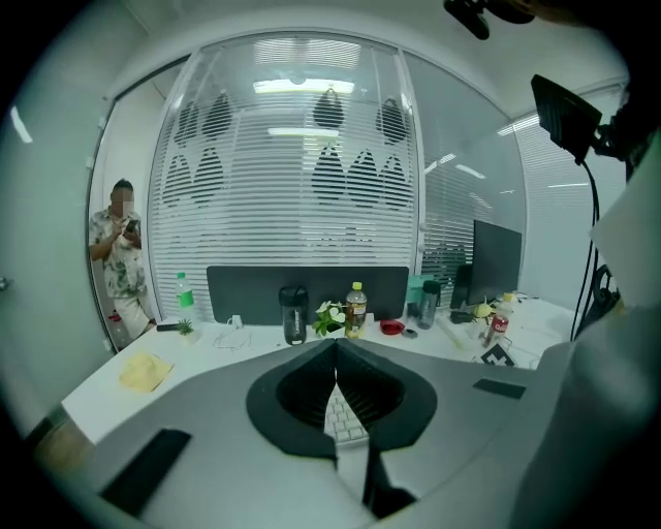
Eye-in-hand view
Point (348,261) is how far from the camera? The camera is 24.4 inches from point (348,261).
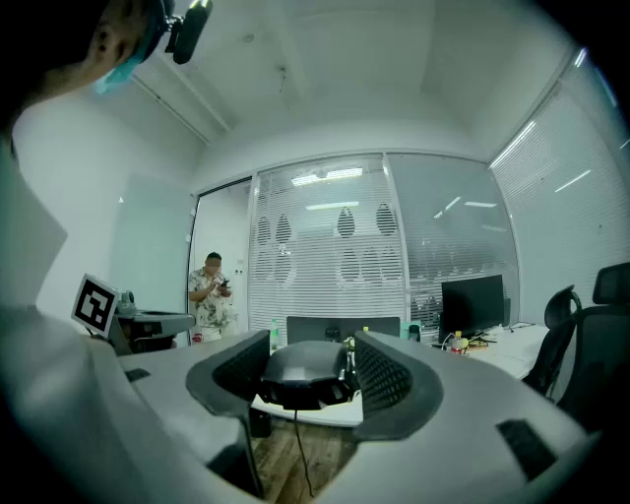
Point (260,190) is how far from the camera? The camera is 50.9 inches from point (260,190).
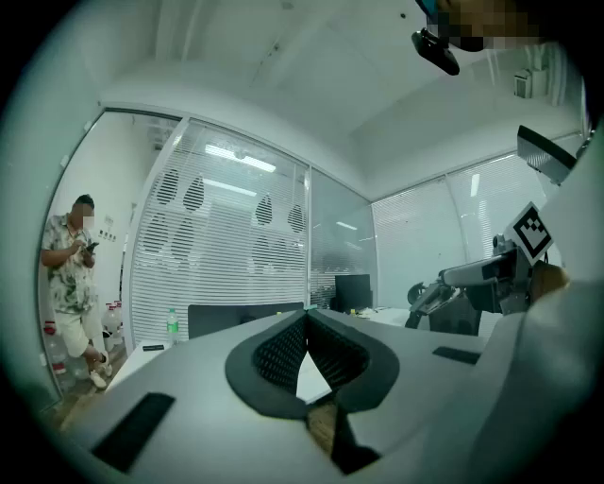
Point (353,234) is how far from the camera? The camera is 66.2 inches from point (353,234).
